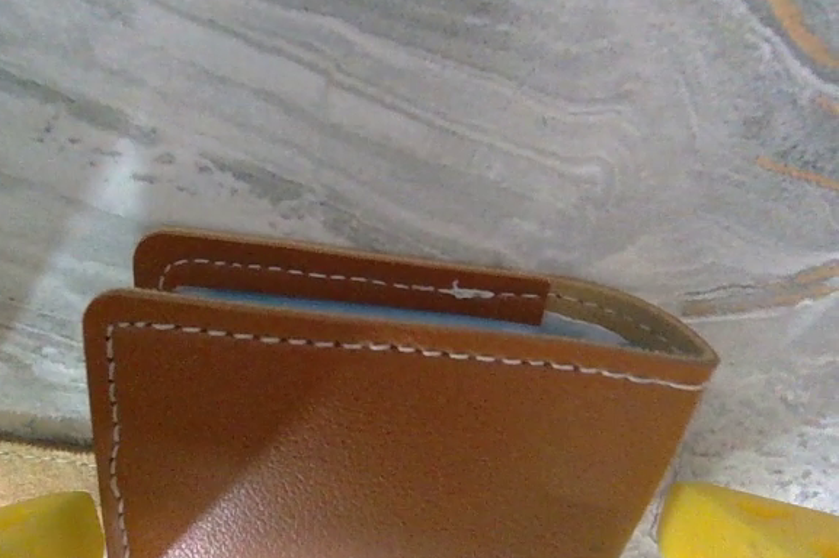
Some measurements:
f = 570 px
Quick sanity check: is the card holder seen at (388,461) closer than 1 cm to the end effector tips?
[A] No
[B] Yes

A

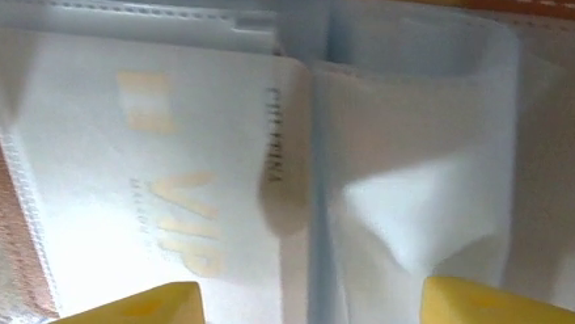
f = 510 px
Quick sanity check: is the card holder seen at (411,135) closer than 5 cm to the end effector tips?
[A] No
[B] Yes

B

